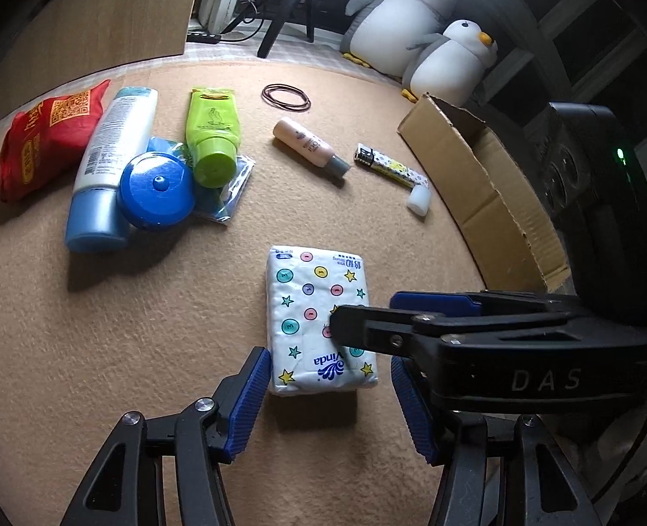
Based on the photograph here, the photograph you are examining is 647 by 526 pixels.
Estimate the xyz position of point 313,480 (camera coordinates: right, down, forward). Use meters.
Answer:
(-0.007, 0.118, 0.109)

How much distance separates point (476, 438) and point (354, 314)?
0.073 m

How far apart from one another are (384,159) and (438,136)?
7.6cm

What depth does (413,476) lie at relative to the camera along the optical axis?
0.413ft

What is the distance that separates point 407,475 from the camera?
0.412 feet

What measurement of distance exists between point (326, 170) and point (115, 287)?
180 millimetres

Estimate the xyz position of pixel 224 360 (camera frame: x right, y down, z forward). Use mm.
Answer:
(-52, 50, 125)

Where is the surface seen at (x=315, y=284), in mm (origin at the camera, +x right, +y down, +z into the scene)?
(-4, 11, 134)

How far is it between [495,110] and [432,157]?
1.044 meters

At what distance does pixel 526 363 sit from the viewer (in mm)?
48

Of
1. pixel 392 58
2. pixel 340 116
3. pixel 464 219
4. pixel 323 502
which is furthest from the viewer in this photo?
pixel 392 58

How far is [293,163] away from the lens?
0.672 feet

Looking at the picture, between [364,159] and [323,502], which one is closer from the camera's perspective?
[323,502]

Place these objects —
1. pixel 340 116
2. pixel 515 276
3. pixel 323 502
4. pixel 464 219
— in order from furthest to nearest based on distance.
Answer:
pixel 340 116
pixel 464 219
pixel 515 276
pixel 323 502

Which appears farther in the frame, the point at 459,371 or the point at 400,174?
the point at 400,174

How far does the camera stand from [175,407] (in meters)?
0.104

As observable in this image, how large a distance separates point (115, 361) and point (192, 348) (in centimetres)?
4.7

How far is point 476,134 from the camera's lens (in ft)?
1.120

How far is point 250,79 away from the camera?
0.813ft

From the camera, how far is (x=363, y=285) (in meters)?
0.144

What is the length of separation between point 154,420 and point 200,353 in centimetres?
5.8

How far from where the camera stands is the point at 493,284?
226 millimetres

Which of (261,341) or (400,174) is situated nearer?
(261,341)
